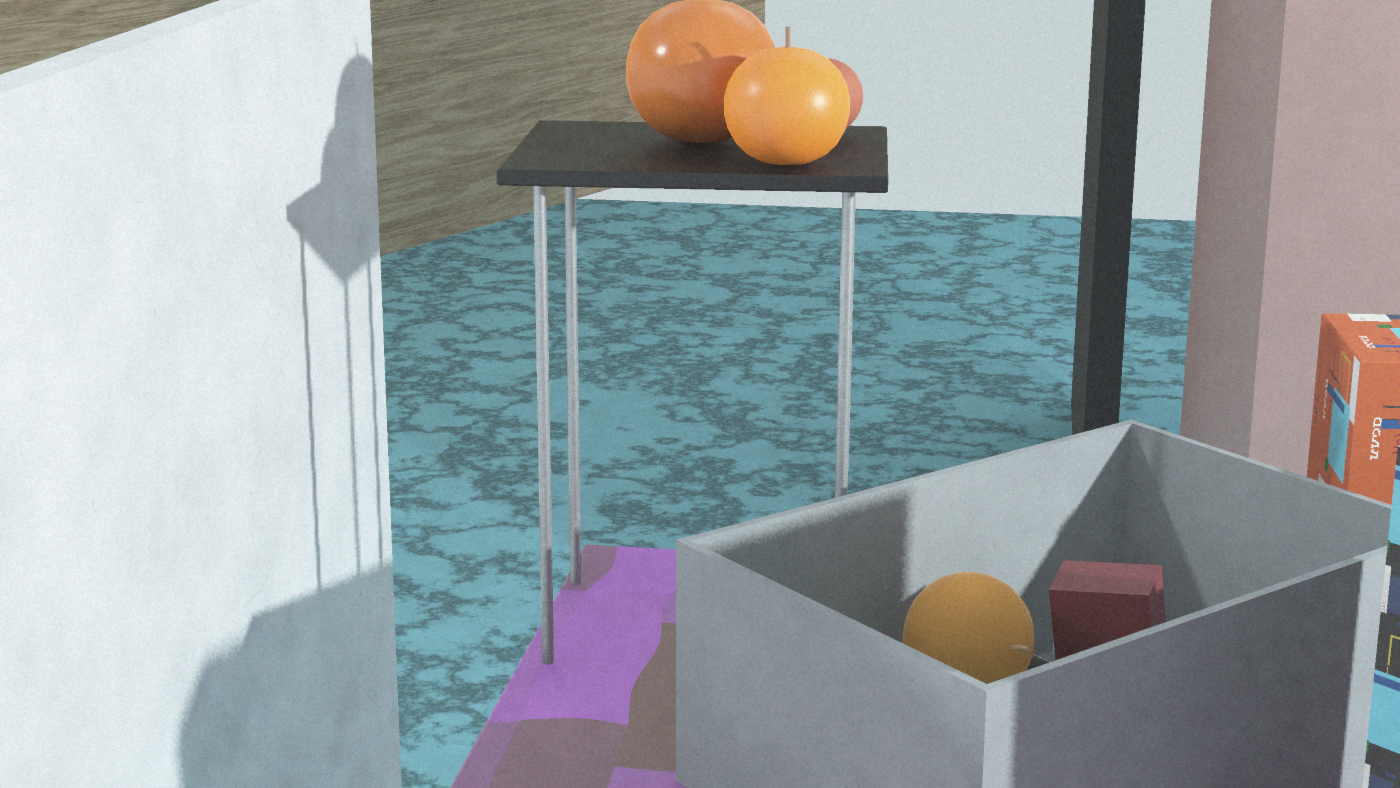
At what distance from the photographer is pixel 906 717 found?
0.87 meters

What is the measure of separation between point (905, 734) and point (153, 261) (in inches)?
15.07

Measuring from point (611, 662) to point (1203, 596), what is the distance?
0.31 metres

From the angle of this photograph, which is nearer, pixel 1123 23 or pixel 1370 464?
pixel 1370 464

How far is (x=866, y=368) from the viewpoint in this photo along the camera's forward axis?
13.822 feet

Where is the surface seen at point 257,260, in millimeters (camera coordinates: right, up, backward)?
(-219, 66, -1082)

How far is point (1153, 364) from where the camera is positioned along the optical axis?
424.7 cm

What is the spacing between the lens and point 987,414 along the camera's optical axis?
12.915ft

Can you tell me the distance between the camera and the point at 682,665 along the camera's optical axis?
1.00 meters

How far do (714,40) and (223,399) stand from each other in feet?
0.98

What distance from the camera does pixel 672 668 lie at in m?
1.14

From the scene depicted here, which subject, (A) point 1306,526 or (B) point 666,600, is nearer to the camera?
(A) point 1306,526

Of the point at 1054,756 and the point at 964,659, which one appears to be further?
the point at 964,659

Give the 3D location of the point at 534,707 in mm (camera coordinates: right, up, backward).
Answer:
(-83, -157, -1095)

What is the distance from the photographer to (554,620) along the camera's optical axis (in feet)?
3.94

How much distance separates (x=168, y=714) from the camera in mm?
994

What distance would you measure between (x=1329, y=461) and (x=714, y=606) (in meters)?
0.39
